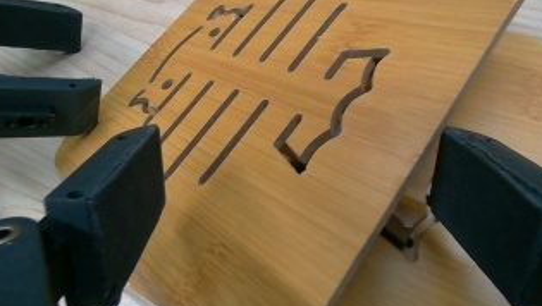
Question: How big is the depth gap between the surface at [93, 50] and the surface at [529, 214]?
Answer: 5.3 inches

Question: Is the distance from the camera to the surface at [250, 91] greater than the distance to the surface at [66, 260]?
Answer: Yep

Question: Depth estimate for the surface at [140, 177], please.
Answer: 3.1 inches

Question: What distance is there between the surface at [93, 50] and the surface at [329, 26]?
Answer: 5.3 inches

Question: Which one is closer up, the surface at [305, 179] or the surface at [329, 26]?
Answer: The surface at [305, 179]

